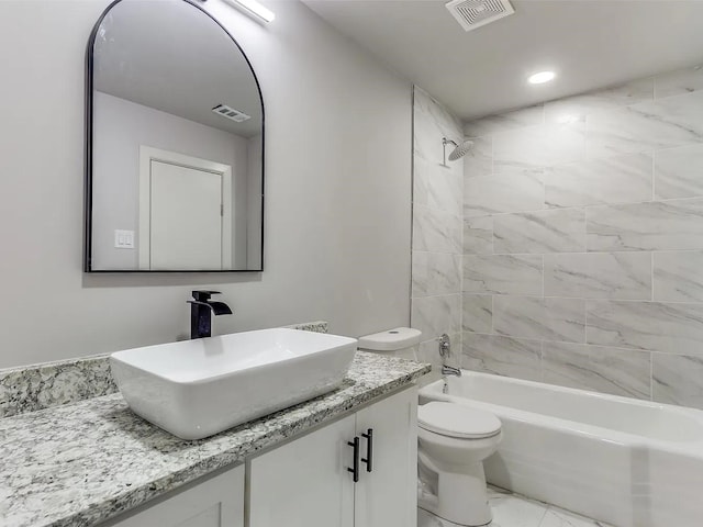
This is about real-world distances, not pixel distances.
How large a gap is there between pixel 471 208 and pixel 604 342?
4.34 ft

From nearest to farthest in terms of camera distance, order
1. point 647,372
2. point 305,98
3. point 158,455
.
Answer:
point 158,455 < point 305,98 < point 647,372

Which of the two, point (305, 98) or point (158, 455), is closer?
point (158, 455)

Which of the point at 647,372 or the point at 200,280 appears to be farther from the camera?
the point at 647,372

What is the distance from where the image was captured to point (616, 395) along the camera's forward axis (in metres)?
2.39

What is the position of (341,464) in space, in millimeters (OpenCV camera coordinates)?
(-29, 557, 1033)

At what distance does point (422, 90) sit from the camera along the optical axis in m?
2.56

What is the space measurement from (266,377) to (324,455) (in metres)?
0.30

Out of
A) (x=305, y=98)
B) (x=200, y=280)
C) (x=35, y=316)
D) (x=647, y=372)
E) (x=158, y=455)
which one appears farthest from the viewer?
(x=647, y=372)

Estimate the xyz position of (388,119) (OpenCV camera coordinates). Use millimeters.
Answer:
(222, -870, 2252)

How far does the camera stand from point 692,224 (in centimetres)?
221

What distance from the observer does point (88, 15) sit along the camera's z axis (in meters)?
1.06

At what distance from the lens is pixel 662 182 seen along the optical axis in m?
2.31

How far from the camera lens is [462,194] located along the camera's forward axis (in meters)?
3.07

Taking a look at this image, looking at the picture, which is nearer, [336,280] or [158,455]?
[158,455]

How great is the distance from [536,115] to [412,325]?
1.81m

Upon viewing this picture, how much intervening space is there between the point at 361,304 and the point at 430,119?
147 centimetres

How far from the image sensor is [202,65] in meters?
1.34

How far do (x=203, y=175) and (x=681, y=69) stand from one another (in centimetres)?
283

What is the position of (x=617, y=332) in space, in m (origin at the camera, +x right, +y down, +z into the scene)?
(1.74, 0.45, 2.44)

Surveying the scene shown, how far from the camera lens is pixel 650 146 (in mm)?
2342

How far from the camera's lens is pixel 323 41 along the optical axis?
5.95 ft

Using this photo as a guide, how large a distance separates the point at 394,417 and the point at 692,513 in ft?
5.01
